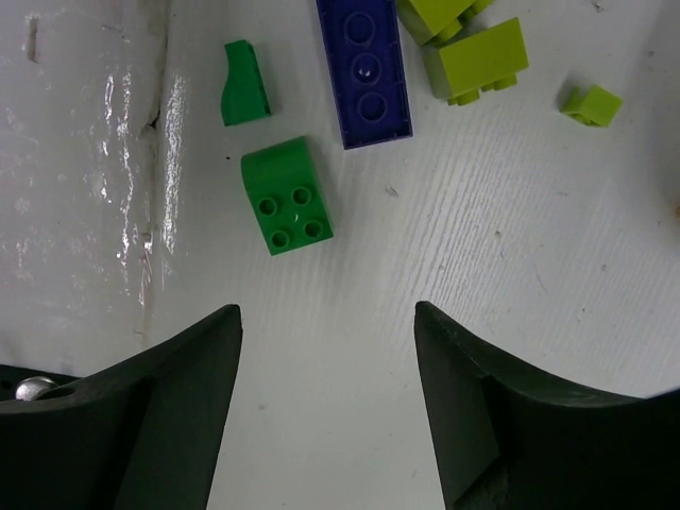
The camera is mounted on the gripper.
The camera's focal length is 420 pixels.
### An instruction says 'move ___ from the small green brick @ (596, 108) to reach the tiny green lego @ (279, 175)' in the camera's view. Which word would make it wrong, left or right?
right

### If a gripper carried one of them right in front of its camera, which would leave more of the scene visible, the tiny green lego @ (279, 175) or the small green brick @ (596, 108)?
the small green brick

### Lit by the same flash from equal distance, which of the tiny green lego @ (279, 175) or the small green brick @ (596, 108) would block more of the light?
the tiny green lego

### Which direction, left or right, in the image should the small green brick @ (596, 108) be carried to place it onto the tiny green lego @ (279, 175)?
left

